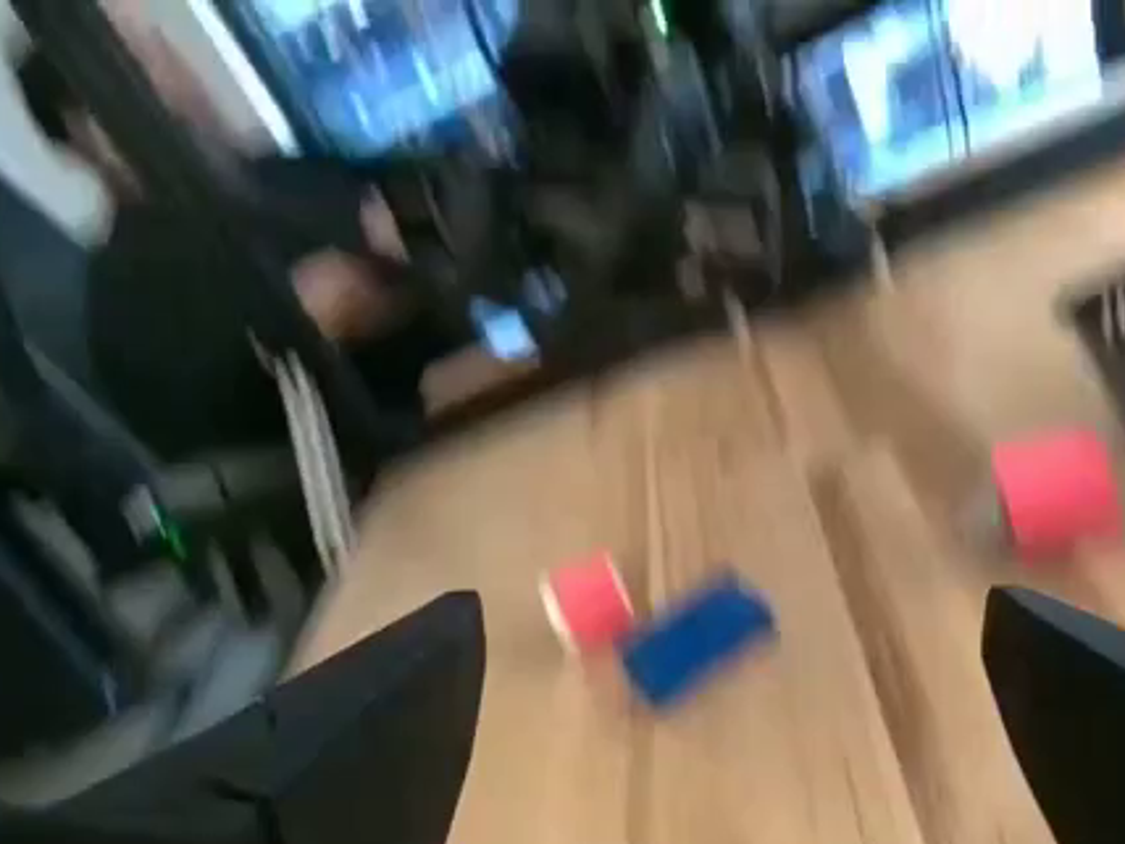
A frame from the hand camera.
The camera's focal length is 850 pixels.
The blue block at pixel [687, 642] appears at a camera distance of 35.1 centimeters.
Side to side, the width of the blue block at pixel [687, 642] is about 3.1 centimeters.
Measured end to end, the blue block at pixel [687, 642] is approximately 6.3 centimeters.
